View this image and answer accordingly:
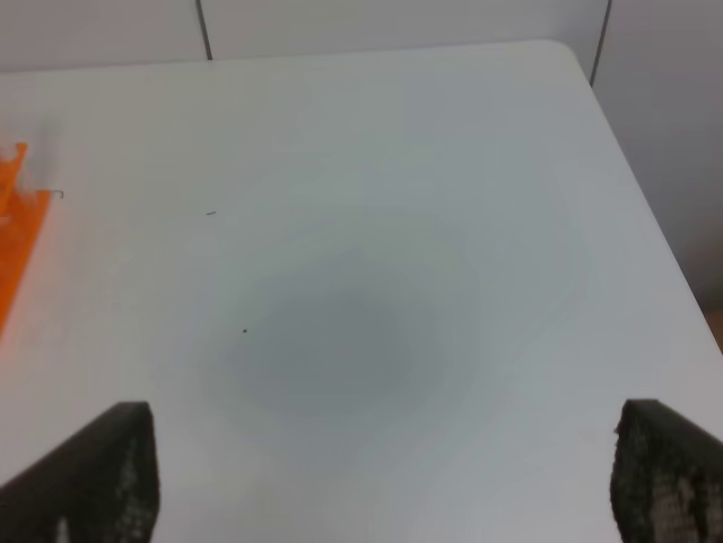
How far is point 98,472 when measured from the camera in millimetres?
93

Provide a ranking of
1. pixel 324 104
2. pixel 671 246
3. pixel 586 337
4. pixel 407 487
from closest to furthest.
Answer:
pixel 407 487, pixel 586 337, pixel 324 104, pixel 671 246

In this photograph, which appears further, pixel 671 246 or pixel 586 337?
pixel 671 246

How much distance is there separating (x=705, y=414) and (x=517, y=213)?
0.20 m

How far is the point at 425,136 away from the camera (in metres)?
0.60

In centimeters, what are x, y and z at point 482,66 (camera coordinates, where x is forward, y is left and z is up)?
(67.5, -11.6, 20.1)

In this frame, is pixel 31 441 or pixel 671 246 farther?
pixel 671 246

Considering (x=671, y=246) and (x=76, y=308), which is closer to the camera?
(x=76, y=308)

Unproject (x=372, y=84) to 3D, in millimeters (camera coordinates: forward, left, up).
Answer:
(659, -8, 180)

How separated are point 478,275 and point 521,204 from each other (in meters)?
0.09

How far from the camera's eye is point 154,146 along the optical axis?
1.957ft

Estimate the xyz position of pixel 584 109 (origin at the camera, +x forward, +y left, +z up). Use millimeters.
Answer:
(625, -199, 147)

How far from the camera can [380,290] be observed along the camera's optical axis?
1.575ft

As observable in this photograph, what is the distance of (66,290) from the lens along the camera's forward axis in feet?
1.60

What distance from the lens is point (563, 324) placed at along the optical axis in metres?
0.46

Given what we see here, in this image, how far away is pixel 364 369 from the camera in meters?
0.43

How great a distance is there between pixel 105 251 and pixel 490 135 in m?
0.33

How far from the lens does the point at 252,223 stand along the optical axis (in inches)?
20.92

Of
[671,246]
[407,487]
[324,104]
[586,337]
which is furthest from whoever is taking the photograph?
[671,246]

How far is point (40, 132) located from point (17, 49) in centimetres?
11.5

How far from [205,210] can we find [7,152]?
0.536ft

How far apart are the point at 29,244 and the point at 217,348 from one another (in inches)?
6.95

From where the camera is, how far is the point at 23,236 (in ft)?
1.67
